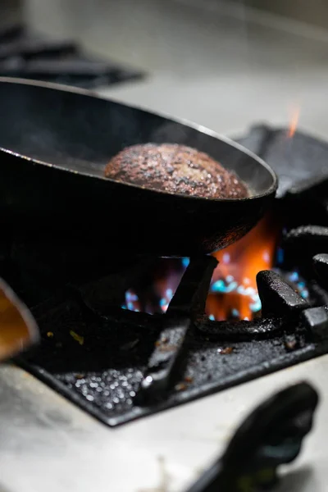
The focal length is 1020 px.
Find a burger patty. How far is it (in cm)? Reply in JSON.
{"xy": [175, 171], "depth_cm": 82.1}
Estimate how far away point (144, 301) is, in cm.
88.7
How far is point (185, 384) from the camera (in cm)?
68.7
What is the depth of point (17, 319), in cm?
66.2
